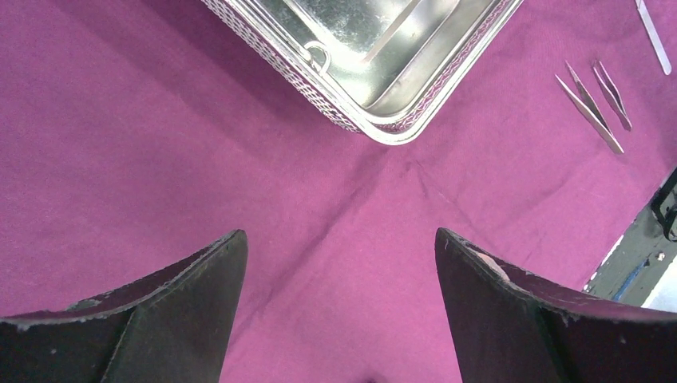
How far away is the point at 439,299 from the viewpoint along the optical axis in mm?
323

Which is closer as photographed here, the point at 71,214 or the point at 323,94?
the point at 323,94

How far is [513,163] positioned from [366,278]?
0.176 metres

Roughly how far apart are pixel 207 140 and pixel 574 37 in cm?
33.9

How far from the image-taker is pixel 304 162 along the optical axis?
9.95 inches

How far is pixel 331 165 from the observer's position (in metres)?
0.261

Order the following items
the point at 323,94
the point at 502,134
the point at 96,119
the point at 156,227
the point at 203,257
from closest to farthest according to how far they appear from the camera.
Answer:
the point at 203,257 < the point at 323,94 < the point at 96,119 < the point at 156,227 < the point at 502,134

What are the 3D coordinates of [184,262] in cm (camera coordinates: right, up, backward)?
(-4.8, -2.1, -10.3)

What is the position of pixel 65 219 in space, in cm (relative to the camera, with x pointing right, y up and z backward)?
(-16.9, -1.7, -20.7)

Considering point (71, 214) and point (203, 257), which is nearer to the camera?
point (203, 257)

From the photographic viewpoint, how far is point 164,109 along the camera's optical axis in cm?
21.5

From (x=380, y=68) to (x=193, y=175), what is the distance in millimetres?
152

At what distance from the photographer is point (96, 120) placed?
203mm

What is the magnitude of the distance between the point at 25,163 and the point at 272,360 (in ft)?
0.691

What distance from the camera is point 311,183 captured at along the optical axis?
25.7 centimetres

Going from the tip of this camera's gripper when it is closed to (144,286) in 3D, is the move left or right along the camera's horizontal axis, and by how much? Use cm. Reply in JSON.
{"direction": "left", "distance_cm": 4.8}

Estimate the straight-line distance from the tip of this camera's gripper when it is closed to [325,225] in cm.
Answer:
11.9

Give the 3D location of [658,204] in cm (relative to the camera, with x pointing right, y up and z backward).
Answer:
(37.9, -1.5, -41.2)

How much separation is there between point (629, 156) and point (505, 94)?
0.197 meters

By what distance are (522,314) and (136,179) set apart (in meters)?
0.224

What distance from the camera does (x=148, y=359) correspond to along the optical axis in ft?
0.239

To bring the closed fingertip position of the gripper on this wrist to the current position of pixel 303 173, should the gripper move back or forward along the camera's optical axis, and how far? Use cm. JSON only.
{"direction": "forward", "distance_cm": 10.5}

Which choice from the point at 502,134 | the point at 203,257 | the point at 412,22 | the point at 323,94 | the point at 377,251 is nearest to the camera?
the point at 203,257

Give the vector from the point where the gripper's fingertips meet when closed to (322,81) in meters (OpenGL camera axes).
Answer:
(-0.009, 0.076, -0.030)

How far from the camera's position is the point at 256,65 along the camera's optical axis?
22.9 cm

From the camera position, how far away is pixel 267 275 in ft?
0.850

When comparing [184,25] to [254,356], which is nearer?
[184,25]
